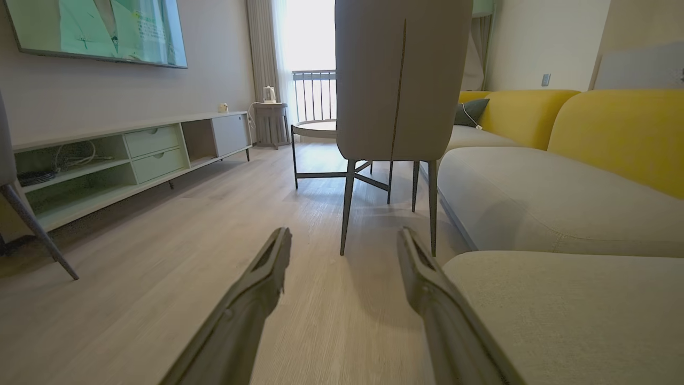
### Need to know the nearer one: the spot at x=46, y=168 or the spot at x=368, y=347.
spot at x=368, y=347

### Can you tell how far the spot at x=137, y=312 is from the camera? (Unit: m) Just the number.
0.85

### Relative to the camera, is the spot at x=542, y=115 farther off than the spot at x=157, y=284? Reply YES or NO.
YES

### Relative to the camera, is the spot at x=142, y=245 nearer than the spot at x=267, y=142? Reply YES or NO.
YES

### I'd like to know the distance between the spot at x=46, y=168 and the spot at x=542, y=115. (Unit: m) Just the number.
2.83

